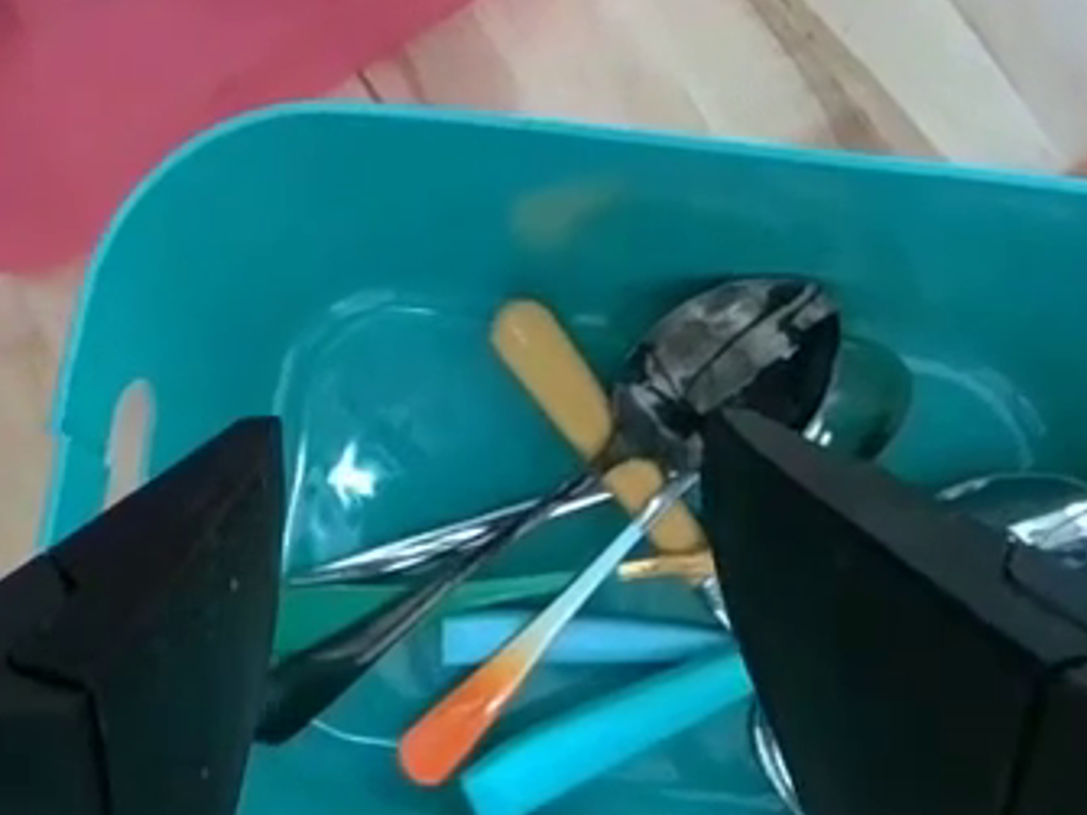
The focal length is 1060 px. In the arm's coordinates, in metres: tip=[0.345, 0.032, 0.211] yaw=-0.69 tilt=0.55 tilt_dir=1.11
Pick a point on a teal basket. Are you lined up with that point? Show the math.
Teal basket: pixel (361, 202)
Going straight down, the gripper lands at: (547, 474)
Offset right in the image ~ -0.043 m
Offset up in the image ~ 0.067 m
Image right, in the arm's axes = (cos(yaw), sin(yaw)) = (cos(-0.69), sin(-0.69)) = (0.771, -0.637)
Image up, in the arm's axes = (-sin(yaw), cos(yaw)) = (0.637, 0.771)
Move = offset right * image right + offset up * image up = -0.043 * (0.771, -0.637) + 0.067 * (0.637, 0.771) = (0.010, 0.079) m
Target = tip + move = (0.345, 0.032) + (0.010, 0.079) = (0.355, 0.111) m
Length of the move = sqrt(0.010**2 + 0.079**2) = 0.080 m
Lined up (within 0.02 m)? 0.080 >= 0.02, so no
